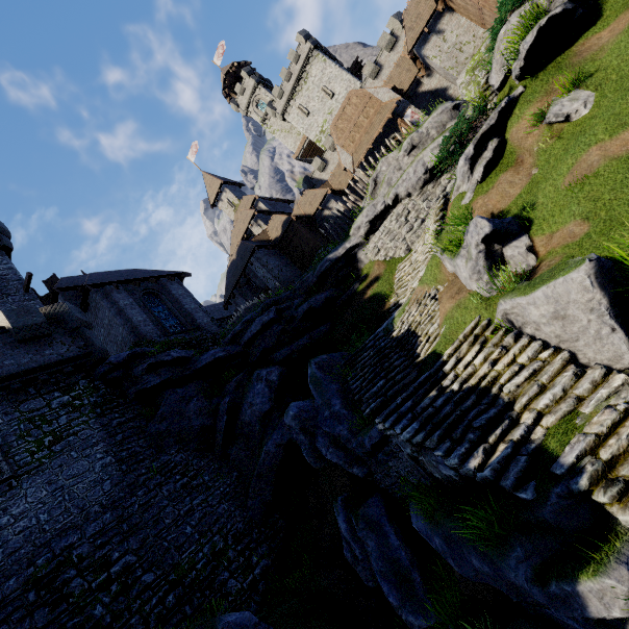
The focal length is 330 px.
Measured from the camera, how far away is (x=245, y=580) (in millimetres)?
12825

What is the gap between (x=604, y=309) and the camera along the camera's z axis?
5.46 meters

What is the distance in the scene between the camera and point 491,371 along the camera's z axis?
7.70 metres

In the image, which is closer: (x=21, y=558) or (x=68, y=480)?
(x=21, y=558)

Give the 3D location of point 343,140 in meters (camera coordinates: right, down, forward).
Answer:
(2.50, -14.89, 28.84)

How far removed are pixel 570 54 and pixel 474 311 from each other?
8.52 metres

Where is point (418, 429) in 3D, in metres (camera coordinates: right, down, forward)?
(2.39, 2.65, 7.53)

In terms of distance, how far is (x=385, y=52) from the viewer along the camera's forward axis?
3896 centimetres

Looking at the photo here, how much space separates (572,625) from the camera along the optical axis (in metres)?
4.81

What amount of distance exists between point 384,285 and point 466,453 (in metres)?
13.3

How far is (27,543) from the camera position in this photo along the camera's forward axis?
37.7 feet

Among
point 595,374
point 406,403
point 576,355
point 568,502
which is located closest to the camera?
point 568,502

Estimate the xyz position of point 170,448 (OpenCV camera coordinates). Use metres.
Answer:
(-6.82, 6.38, 15.82)

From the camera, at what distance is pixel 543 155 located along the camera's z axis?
973 cm

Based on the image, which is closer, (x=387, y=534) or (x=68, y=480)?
(x=387, y=534)

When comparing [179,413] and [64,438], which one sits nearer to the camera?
[64,438]

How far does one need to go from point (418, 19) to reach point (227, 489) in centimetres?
3272

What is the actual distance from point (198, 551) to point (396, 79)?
117 ft

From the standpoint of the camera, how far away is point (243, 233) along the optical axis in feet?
119

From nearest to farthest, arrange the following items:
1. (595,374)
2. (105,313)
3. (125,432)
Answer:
(595,374) → (125,432) → (105,313)

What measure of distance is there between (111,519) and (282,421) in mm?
7528

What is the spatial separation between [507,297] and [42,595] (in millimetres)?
16356

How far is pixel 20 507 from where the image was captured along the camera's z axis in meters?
12.1
